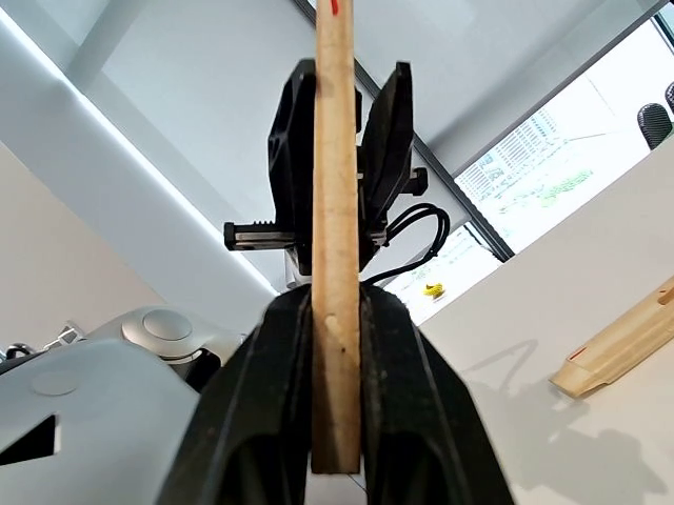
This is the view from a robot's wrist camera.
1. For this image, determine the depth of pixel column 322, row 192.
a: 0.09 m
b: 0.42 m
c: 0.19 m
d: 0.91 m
a: 0.09 m
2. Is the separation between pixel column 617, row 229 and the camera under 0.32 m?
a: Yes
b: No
b: No
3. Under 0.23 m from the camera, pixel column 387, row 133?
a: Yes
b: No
a: Yes
